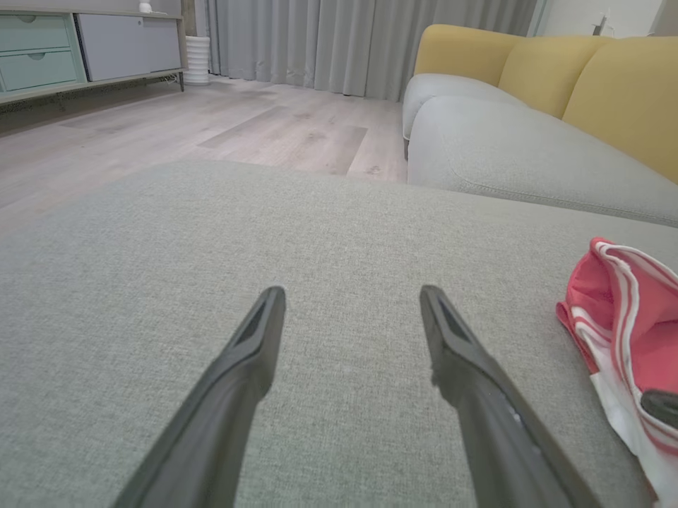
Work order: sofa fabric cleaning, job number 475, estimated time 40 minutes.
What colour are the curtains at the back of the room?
Grey
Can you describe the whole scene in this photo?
A two-fingered gripper points out over a flat grey fabric surface, with a folded piece of pink and white cloth at the right edge. Behind it are a curved sofa, a pale wood floor and a low cabinet. Grey curtains hang along the back of the room.
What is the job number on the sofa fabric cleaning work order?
The job number is 475.
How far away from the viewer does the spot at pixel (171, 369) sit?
18.1 centimetres
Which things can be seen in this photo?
A gripper, a grey fabric surface, a pink and white cloth, a sofa, a wood floor, a low cabinet, a white pot and curtains are in view.
